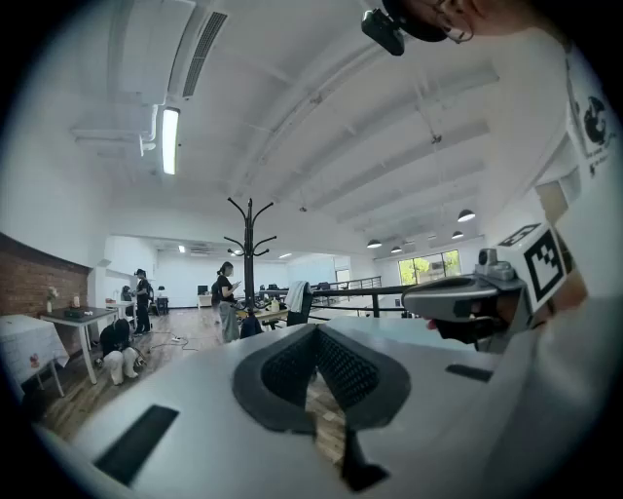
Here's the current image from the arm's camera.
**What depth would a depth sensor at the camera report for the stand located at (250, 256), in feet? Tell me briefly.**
The range from the camera to the stand located at (250, 256) is 2.8 feet.

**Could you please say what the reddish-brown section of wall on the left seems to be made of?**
It seems to be brick.

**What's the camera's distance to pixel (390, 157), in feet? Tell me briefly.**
The estimated depth of pixel (390, 157) from the camera is 9.0 feet.

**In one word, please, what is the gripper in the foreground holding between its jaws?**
Nothing

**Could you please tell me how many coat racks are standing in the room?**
There is one coat rack.

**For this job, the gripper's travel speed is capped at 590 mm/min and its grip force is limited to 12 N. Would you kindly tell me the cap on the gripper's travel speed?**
590 mm/min

